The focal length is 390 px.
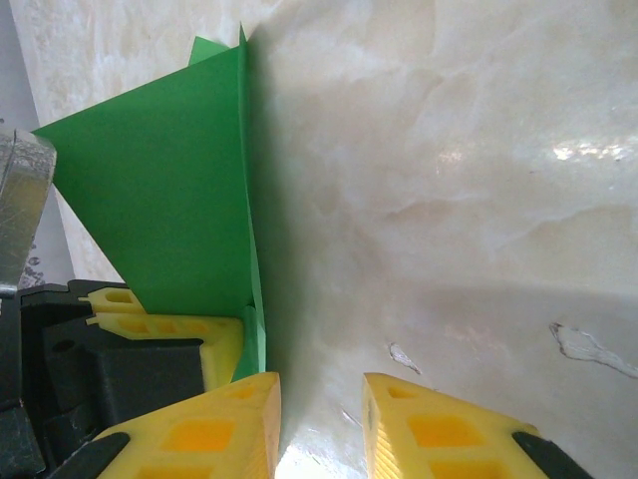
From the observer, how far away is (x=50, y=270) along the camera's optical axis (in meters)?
0.625

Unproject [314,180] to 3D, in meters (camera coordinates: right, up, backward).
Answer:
(-0.002, 0.022, -0.136)

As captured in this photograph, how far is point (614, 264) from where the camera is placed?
7.5cm

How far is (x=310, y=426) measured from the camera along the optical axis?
17.3 cm

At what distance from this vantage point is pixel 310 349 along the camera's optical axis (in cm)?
16.0

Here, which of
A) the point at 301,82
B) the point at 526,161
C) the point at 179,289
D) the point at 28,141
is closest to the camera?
the point at 526,161

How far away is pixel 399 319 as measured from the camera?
120 mm

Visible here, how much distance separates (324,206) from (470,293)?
57mm

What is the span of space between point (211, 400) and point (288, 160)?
92 millimetres

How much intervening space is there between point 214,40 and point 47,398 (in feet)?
0.478

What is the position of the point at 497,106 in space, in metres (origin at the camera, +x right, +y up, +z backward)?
(0.039, 0.030, -0.085)

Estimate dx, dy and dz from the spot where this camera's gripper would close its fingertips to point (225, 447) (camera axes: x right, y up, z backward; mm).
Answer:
(-15, 3, 32)

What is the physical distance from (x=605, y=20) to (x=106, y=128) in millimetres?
139

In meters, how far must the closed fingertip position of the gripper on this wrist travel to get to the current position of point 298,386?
0.085

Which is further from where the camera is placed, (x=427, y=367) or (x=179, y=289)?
(x=179, y=289)

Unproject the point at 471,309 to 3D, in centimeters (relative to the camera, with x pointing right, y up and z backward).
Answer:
(3.9, -1.7, -10.1)

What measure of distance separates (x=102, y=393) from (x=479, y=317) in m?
0.118

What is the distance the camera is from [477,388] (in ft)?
0.344

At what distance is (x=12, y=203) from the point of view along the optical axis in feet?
0.347

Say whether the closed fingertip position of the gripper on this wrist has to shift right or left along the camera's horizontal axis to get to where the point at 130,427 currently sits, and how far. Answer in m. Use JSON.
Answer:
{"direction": "left", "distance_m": 0.033}

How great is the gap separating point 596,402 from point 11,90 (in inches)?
29.59

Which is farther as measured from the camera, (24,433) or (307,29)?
(307,29)

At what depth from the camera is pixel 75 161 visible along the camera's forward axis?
13.2 centimetres

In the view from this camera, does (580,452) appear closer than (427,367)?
Yes

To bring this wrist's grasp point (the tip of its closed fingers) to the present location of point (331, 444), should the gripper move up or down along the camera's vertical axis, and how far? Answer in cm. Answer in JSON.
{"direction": "down", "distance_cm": 4.9}

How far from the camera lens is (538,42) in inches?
3.02

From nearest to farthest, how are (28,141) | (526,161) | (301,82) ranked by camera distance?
(526,161), (28,141), (301,82)
